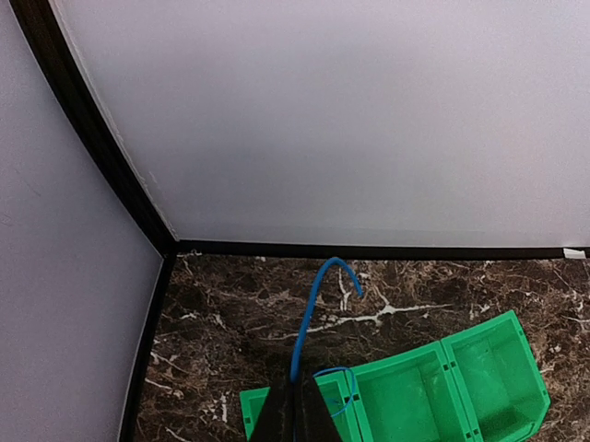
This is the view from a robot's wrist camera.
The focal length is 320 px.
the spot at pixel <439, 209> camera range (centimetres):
43
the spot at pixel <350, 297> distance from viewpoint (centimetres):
46
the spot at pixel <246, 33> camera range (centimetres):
26
